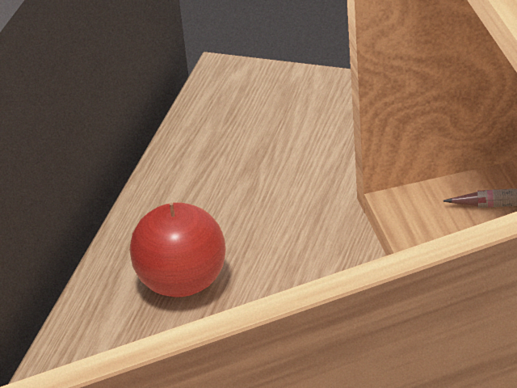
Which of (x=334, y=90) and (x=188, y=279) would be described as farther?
(x=334, y=90)

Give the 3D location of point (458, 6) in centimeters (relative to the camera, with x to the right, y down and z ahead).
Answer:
(13.1, -12.3, 109.9)

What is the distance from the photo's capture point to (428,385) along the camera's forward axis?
702 millimetres

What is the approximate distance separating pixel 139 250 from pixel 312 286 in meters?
0.46

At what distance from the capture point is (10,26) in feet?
3.48

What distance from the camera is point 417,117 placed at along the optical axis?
3.762 ft

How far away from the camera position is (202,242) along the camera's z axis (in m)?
1.10

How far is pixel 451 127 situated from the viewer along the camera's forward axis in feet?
3.80

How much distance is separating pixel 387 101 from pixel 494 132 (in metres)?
0.09

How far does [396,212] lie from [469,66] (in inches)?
4.44

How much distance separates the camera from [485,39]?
112.1cm

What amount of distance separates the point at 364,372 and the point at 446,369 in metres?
0.04

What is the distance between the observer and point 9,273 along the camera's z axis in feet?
3.64

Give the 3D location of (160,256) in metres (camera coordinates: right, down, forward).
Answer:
(-0.064, 0.041, 1.095)

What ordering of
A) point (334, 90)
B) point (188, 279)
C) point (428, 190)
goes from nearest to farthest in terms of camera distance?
point (188, 279) → point (428, 190) → point (334, 90)

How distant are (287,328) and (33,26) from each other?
0.50 meters

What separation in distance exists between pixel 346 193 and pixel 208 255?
0.15m

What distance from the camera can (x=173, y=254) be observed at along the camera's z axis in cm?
109.3

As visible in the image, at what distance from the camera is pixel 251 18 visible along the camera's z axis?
2535 millimetres

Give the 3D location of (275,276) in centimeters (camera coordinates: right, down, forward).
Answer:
(1.1, 5.6, 114.1)

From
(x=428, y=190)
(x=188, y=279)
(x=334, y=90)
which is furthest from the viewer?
(x=334, y=90)

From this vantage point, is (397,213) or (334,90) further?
(334,90)
